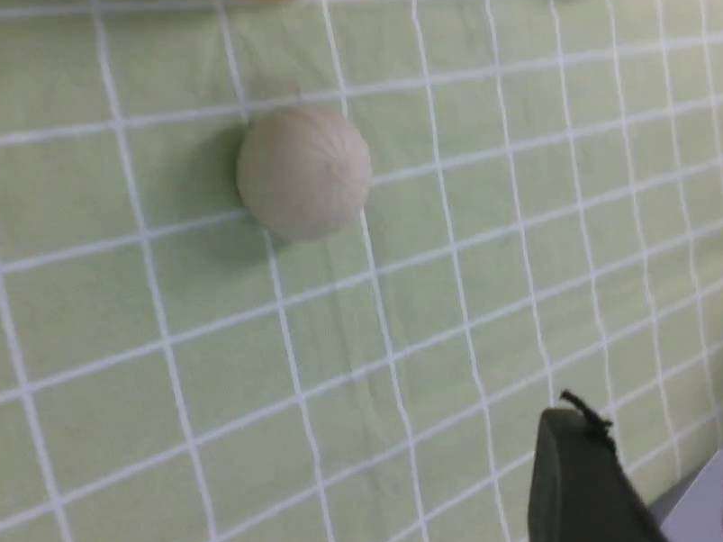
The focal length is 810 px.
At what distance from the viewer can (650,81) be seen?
0.467 metres

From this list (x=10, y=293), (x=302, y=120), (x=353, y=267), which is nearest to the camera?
(x=10, y=293)

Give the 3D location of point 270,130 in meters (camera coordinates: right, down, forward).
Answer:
(-0.031, -0.048, 0.278)

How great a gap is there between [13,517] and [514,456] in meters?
0.234

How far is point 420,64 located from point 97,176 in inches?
6.25

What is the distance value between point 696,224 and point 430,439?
241 millimetres

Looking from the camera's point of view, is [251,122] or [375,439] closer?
[251,122]

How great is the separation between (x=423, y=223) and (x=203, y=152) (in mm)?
111

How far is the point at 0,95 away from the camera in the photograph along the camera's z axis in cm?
24.8

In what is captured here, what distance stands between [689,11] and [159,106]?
1.157ft

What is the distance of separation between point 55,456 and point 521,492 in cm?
23.0

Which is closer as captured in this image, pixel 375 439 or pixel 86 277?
pixel 86 277

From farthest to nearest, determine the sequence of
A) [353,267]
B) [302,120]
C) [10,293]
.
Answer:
[353,267], [302,120], [10,293]

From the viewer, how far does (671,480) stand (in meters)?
0.482

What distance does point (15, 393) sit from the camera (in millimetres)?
252

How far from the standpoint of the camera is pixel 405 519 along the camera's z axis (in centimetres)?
35.5

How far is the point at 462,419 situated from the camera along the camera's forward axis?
0.377 m

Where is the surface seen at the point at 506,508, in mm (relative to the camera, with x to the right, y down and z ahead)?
(70, 115, 395)

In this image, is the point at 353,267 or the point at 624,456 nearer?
the point at 353,267

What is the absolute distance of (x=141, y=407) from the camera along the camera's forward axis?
0.278 metres

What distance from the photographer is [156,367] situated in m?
0.280

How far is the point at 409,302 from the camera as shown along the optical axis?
0.353 metres

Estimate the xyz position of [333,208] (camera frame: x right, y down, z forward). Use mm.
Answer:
(-10, -22, 282)
